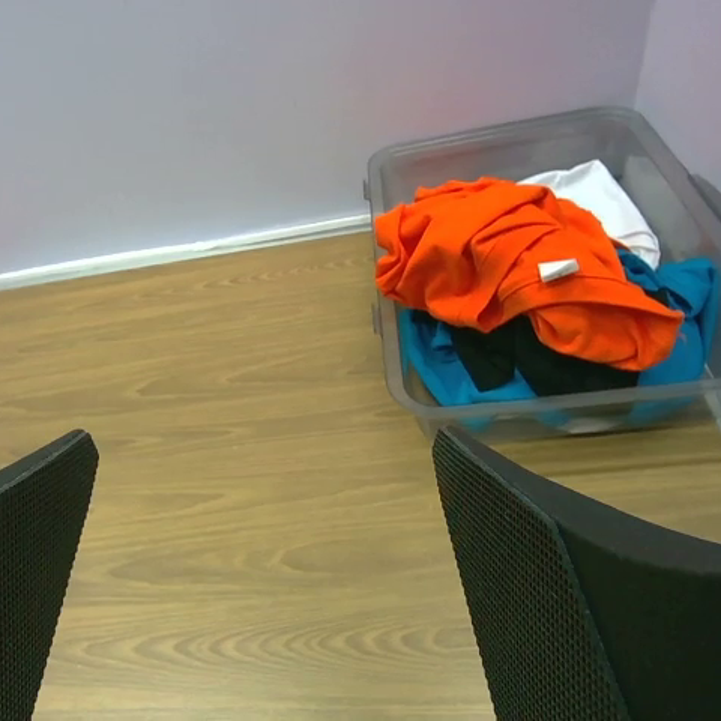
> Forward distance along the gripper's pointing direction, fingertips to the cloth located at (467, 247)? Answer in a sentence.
The forward distance from the fingertips along the gripper's axis to the cloth located at (467, 247) is 29.9 cm.
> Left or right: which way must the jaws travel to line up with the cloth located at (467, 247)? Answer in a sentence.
With respect to the fingers, the cloth located at (467, 247) is located on the right.
